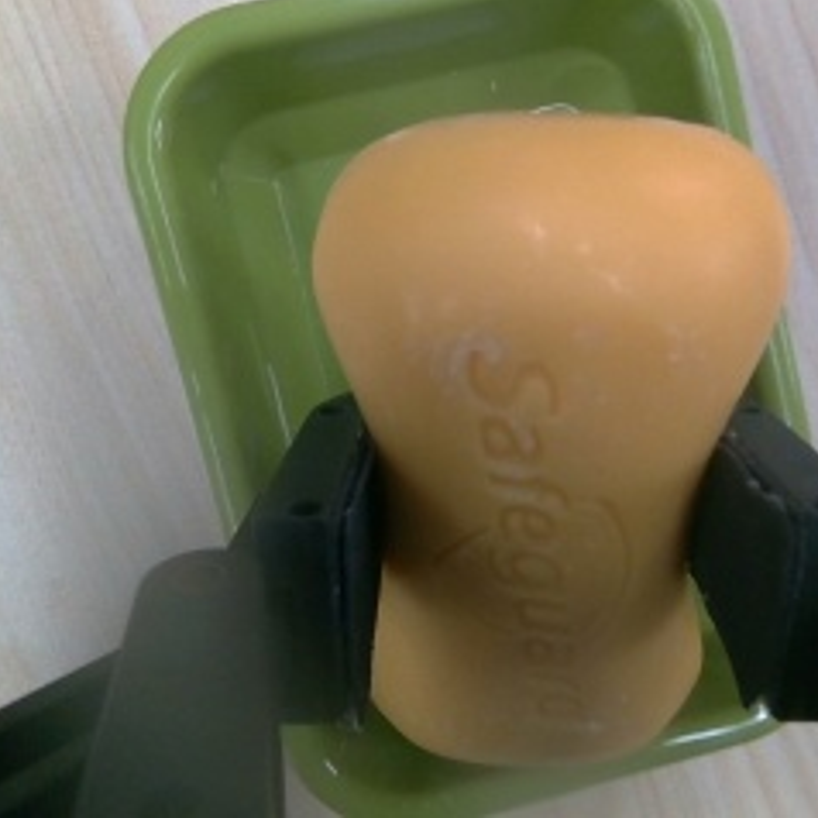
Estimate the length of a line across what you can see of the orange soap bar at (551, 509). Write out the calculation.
Real span ≈ 7.3 cm
Endpoints: (551, 115), (551, 761)
Span in the image = 761 - 115 = 646 px
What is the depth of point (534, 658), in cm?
8.5
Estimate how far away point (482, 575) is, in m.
0.081
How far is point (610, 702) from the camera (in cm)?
8.7
